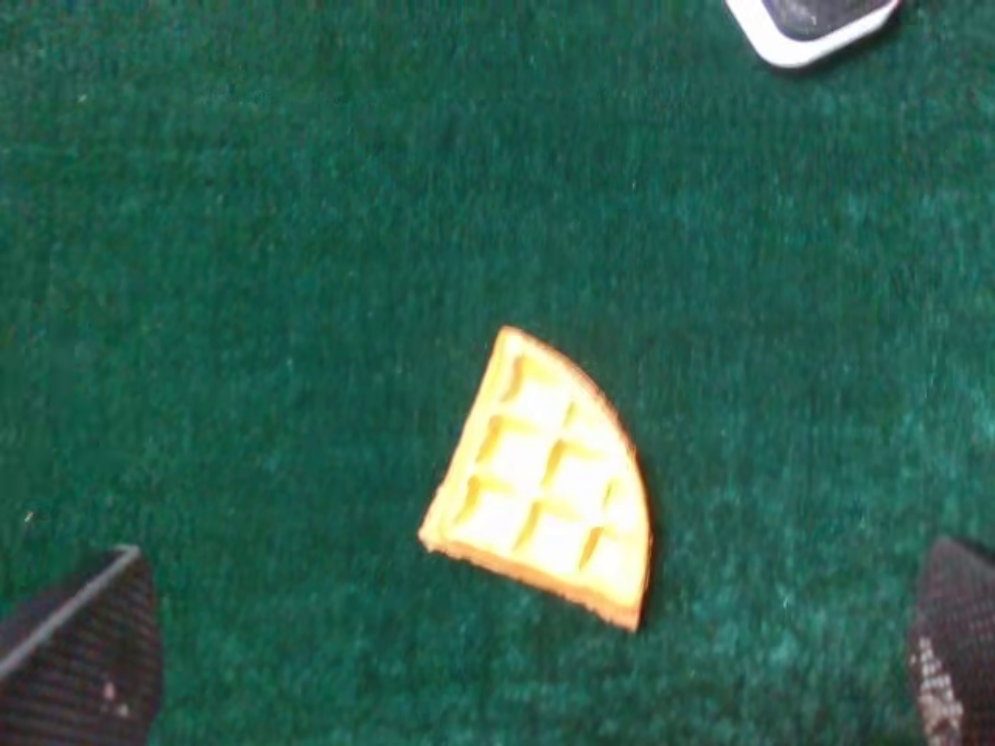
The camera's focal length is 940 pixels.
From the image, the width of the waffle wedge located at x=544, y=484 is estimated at 7 centimetres.
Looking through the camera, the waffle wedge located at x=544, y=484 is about 33 centimetres away.
